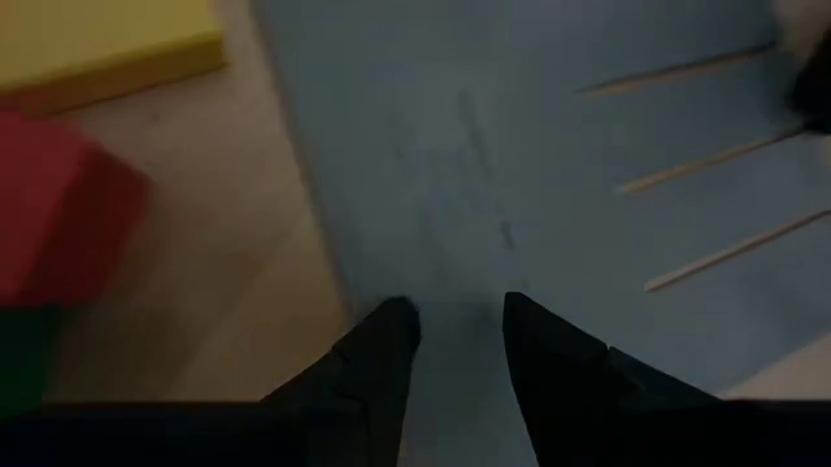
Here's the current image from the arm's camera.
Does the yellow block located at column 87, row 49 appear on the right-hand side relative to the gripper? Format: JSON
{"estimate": false}

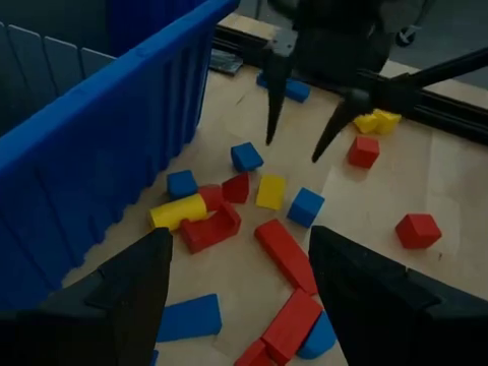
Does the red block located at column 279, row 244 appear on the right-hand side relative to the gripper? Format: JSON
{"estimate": true}

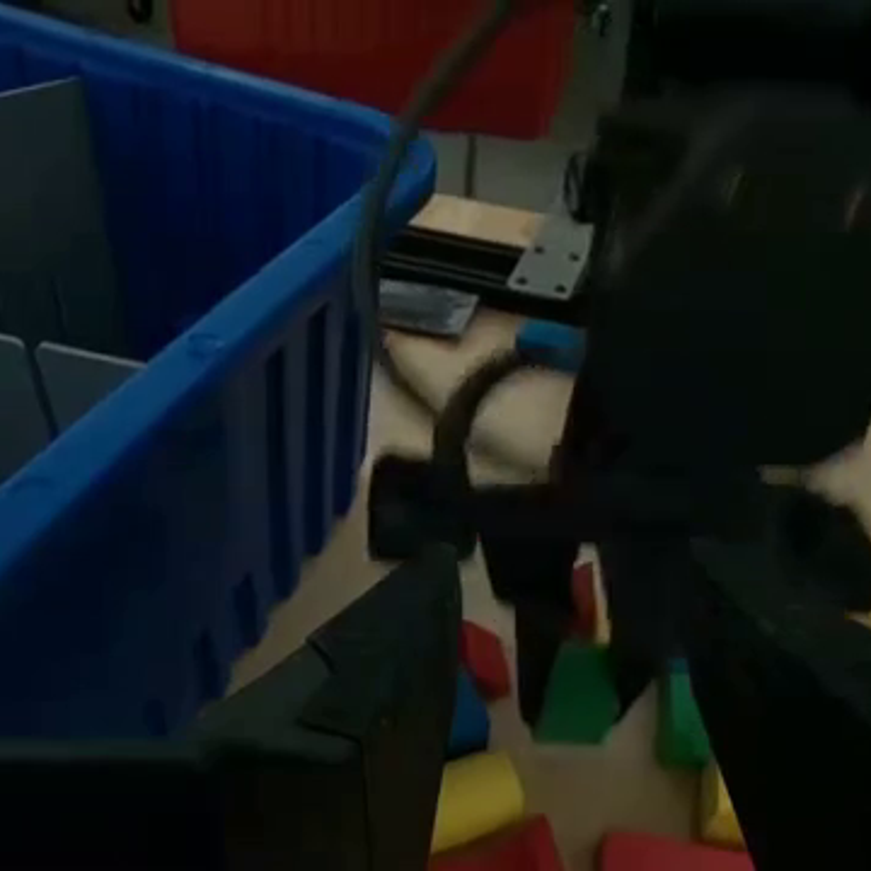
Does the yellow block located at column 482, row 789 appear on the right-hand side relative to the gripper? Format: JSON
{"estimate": false}

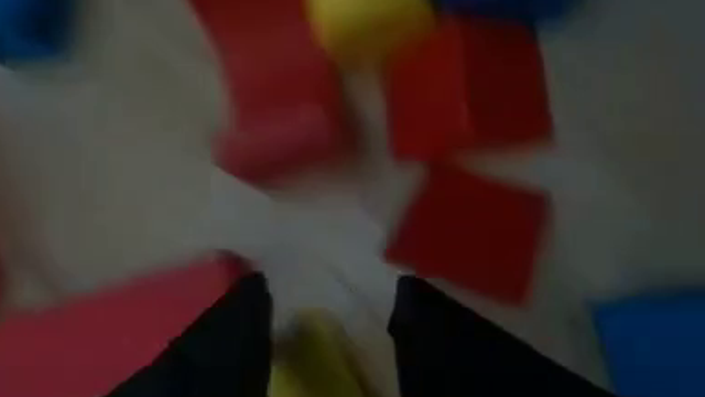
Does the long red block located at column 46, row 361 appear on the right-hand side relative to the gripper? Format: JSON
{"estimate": false}

